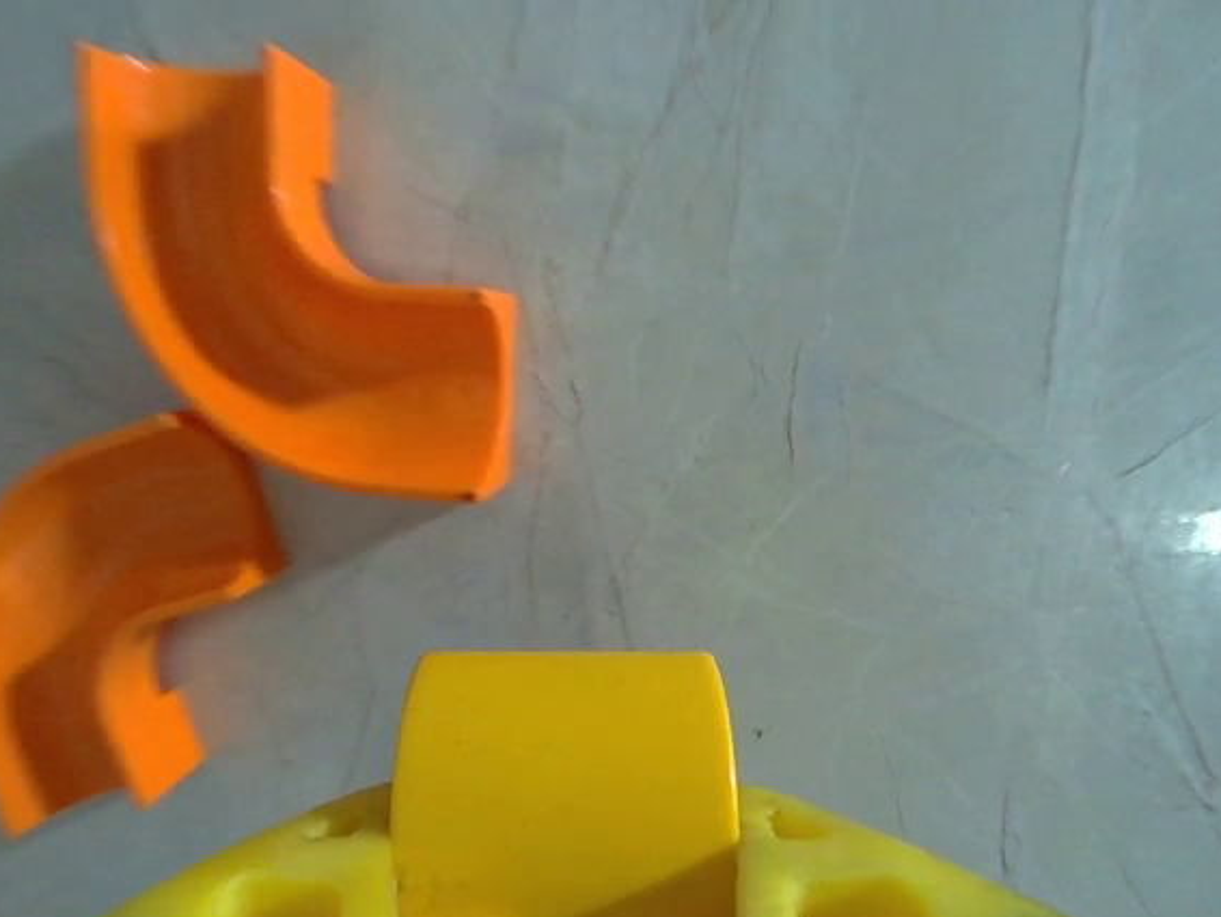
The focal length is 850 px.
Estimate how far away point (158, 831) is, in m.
0.172
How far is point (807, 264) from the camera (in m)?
0.130
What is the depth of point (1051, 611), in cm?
13.5
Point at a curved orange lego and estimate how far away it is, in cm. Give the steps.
Position in the image: (361, 382)
Edge pixels: (93, 47), (477, 497)
Size in the image = √((477 − 93)² + (497 − 47)²) = 592 px
True size ≈ 8.7 cm
Distance = focal length × true size ÷ size in the image = 850 × 8.7 ÷ 592 = 12.5 cm
